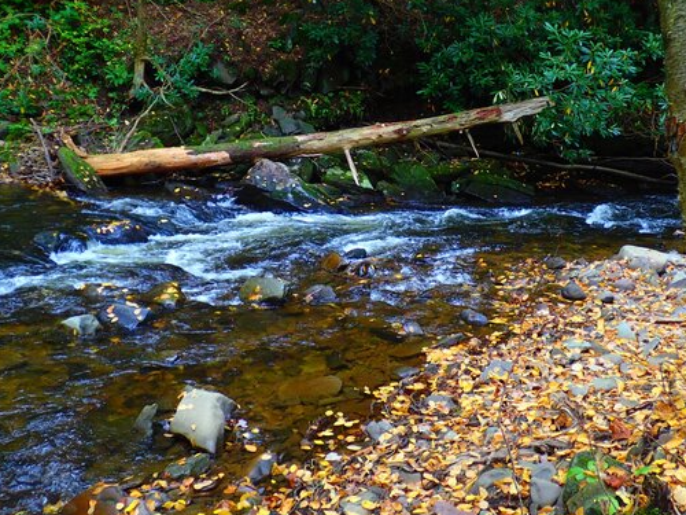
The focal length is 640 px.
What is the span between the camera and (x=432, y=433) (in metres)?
4.33

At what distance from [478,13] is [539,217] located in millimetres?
4582

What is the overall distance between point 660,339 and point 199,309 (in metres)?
4.51

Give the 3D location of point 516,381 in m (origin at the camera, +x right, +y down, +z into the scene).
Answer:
(1.33, 0.95, 4.84)

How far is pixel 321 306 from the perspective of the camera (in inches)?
275

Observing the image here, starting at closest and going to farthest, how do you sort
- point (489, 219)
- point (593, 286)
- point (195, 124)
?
1. point (593, 286)
2. point (489, 219)
3. point (195, 124)

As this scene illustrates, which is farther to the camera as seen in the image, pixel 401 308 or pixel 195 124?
pixel 195 124

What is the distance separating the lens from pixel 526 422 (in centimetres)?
406

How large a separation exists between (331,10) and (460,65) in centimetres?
310

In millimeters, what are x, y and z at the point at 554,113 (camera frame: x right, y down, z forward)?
(3734, -2538, 11054)

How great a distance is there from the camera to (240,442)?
4543 millimetres

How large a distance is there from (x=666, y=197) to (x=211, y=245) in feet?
29.2

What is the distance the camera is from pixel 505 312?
6612 millimetres

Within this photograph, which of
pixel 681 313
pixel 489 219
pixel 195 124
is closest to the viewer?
pixel 681 313

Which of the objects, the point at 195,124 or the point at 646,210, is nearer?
the point at 646,210

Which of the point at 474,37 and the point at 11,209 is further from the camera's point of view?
the point at 474,37

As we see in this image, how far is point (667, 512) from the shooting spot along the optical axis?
2.43 m

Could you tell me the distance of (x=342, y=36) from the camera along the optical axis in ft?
44.3

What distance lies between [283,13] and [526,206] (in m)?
7.65

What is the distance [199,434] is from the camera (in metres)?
4.48

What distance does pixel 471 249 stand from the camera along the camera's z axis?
29.6ft

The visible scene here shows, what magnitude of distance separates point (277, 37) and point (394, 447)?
40.0 ft

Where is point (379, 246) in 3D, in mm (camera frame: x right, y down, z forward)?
(523, -158, 9096)
